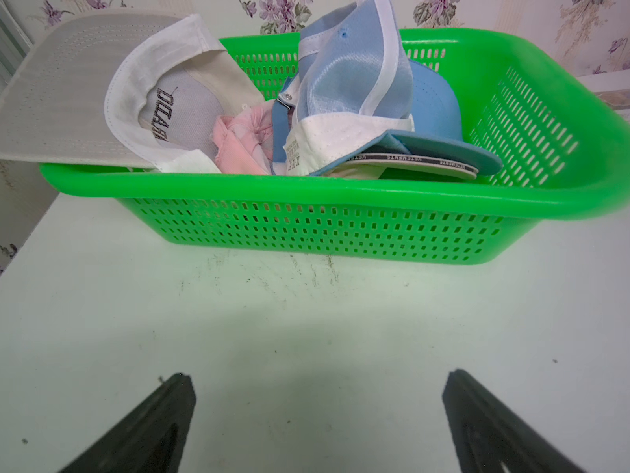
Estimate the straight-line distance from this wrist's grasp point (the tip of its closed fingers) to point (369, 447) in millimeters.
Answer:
84

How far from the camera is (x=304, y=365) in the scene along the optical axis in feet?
0.580

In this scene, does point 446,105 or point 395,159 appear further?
point 446,105

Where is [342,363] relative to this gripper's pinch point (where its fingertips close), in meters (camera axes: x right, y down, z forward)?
(0.016, 0.029, 0.080)

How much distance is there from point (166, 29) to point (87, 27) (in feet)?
0.217

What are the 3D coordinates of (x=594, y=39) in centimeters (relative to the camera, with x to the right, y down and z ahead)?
(44.6, -29.5, 41.1)

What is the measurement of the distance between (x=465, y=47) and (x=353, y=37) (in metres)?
0.181

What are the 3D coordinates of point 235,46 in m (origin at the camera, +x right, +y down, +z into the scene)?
(-0.096, -0.216, 0.321)

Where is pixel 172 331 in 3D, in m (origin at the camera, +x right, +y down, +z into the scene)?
(-0.106, 0.066, 0.199)

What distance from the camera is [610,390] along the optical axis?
15.4cm

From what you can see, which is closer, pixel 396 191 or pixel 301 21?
pixel 396 191

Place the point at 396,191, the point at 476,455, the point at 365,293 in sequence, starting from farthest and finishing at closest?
the point at 365,293 → the point at 396,191 → the point at 476,455

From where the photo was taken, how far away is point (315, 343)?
7.28 inches

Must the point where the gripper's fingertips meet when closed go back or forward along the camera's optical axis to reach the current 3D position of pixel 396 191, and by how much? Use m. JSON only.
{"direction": "forward", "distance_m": 0.032}

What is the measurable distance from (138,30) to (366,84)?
0.735ft

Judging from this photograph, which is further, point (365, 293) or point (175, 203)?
point (365, 293)

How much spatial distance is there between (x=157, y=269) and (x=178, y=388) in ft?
0.577

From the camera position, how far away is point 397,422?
0.502 ft

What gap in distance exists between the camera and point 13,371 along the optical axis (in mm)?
191

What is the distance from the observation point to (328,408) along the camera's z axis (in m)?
0.161

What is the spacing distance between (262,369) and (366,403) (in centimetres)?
6.9

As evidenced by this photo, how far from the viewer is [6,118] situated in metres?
0.195

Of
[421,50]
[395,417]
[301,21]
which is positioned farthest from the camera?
[301,21]

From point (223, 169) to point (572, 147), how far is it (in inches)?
9.35

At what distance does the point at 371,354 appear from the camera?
0.582 ft

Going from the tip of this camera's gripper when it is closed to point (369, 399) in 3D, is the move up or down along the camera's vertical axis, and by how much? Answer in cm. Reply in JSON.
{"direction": "down", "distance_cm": 4.3}

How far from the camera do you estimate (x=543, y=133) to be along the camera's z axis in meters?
0.187
